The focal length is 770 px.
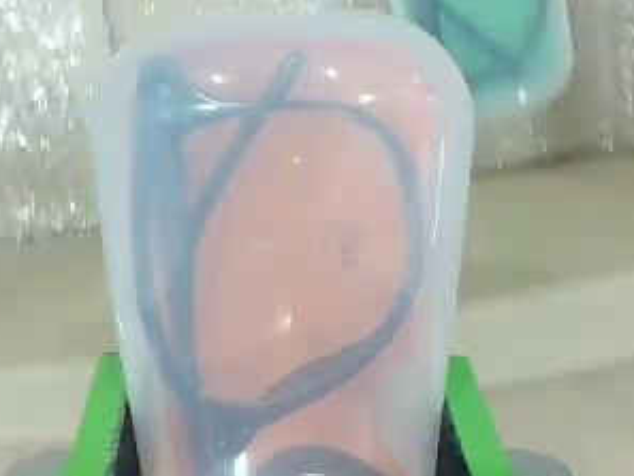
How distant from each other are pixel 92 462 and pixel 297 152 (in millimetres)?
57

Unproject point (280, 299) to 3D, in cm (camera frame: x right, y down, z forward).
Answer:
(-0.6, 1.0, 12.1)

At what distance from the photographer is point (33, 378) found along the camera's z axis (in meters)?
0.248

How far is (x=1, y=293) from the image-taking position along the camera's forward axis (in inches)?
11.34

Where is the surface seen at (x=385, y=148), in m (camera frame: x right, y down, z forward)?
(0.010, -0.014, 0.116)

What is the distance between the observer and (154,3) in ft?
0.913

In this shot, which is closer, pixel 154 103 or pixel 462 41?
pixel 154 103

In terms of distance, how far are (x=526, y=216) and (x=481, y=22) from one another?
7.3cm

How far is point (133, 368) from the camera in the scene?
12.6 centimetres

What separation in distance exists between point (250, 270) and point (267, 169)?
0.016 metres

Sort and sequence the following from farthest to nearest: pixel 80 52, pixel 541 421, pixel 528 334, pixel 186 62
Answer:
1. pixel 541 421
2. pixel 80 52
3. pixel 528 334
4. pixel 186 62

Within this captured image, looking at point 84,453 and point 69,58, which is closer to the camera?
point 84,453

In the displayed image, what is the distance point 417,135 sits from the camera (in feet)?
0.379

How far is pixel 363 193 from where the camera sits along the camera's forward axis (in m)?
0.117

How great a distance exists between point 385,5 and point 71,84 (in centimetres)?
12.7

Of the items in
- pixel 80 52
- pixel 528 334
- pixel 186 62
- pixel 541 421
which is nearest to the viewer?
pixel 186 62

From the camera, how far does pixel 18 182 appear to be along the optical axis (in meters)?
0.310

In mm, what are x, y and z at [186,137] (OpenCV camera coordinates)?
(-20, -15, 114)

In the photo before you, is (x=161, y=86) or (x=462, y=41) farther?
(x=462, y=41)

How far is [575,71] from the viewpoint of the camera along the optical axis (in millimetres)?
292

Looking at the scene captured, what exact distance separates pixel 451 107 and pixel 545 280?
0.140m

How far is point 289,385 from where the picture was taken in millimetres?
125

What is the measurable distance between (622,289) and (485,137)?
9.4 centimetres
